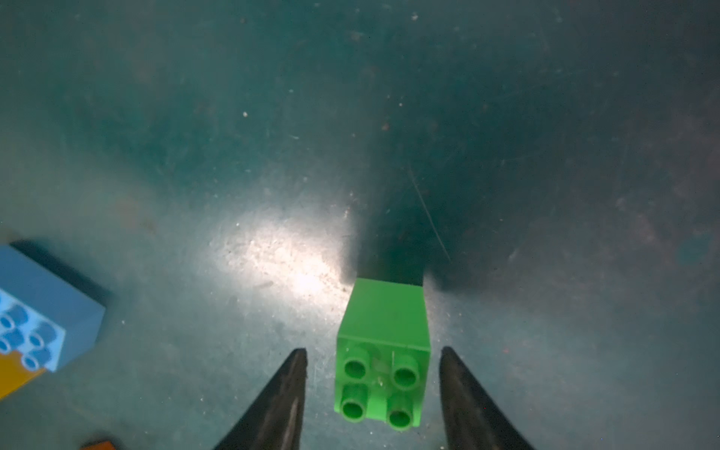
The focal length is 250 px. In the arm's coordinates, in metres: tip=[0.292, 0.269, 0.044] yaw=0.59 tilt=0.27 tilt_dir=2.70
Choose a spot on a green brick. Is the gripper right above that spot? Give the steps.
Green brick: pixel (383, 311)
Spot straight below the gripper: (367, 364)
Error right in the picture ≈ 0.004 m
Error up in the picture ≈ 0.017 m
Picture right, in the arm's axes = (cos(yaw), sin(yaw)) = (cos(0.59), sin(0.59)) = (0.831, 0.556)
Picture up, in the arm's axes = (-sin(yaw), cos(yaw)) = (-0.556, 0.831)
Move = error right × picture right + error up × picture up = 0.004 × (0.831, 0.556) + 0.017 × (-0.556, 0.831) = (-0.006, 0.016) m
New position = tip + move = (0.292, 0.269) + (-0.006, 0.016) = (0.286, 0.285) m
Length of the move = √((-0.006)² + 0.016²) = 0.017 m
Lined up (within 0.02 m)? 0.017 < 0.02, so yes
